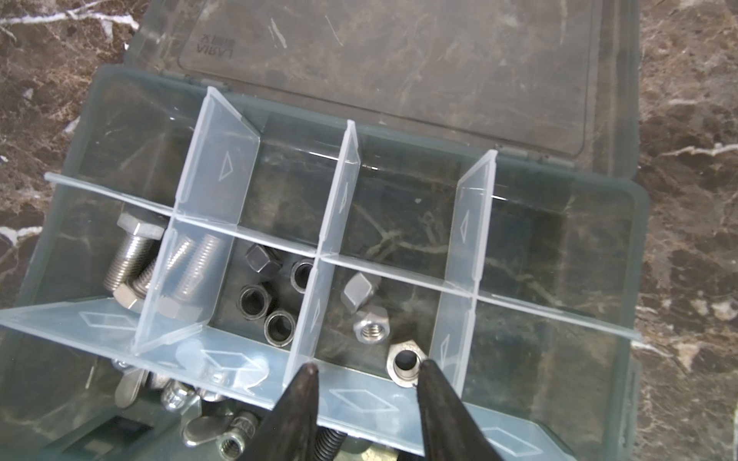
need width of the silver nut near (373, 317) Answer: 2.2 cm
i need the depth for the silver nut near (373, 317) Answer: 15.9 cm
